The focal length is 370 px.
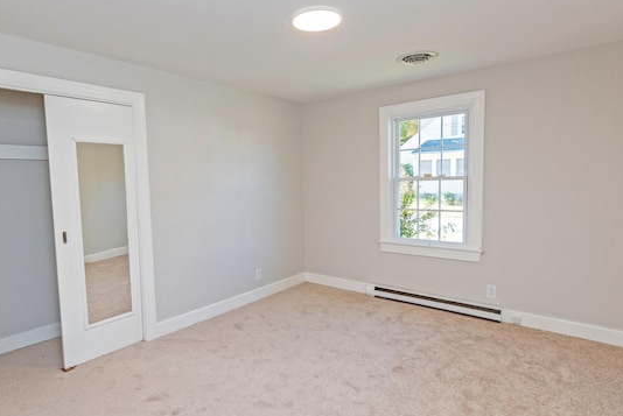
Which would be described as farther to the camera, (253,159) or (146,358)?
(253,159)

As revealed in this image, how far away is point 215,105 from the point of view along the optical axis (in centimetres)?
369

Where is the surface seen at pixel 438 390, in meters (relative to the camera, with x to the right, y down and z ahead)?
(0.80, 1.17, 2.41)

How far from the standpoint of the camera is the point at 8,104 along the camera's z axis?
9.81 ft

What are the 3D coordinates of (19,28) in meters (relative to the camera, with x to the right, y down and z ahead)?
(-1.84, -1.13, 2.26)

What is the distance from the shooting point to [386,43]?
109 inches

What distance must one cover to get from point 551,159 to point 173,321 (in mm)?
3583

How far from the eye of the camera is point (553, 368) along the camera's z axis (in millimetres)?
2681

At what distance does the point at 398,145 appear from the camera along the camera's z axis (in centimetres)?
420

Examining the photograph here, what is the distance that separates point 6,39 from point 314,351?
3077 mm

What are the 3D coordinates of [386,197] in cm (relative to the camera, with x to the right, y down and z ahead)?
(83, -11, 423)

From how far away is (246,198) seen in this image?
162 inches

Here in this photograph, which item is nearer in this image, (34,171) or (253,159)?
(34,171)

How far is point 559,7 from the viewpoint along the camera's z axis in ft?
7.51

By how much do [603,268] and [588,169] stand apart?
0.80m

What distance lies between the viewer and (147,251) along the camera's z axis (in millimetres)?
3125

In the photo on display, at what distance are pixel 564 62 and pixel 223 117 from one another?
9.86ft

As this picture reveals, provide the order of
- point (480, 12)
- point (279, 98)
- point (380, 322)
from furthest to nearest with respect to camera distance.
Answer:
point (279, 98) → point (380, 322) → point (480, 12)

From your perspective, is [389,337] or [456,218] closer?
[389,337]

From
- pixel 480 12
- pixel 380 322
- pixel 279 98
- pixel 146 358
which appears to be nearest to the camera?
pixel 480 12

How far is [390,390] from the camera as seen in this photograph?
240 cm

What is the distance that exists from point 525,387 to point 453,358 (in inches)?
19.7

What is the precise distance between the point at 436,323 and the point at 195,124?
9.68 feet
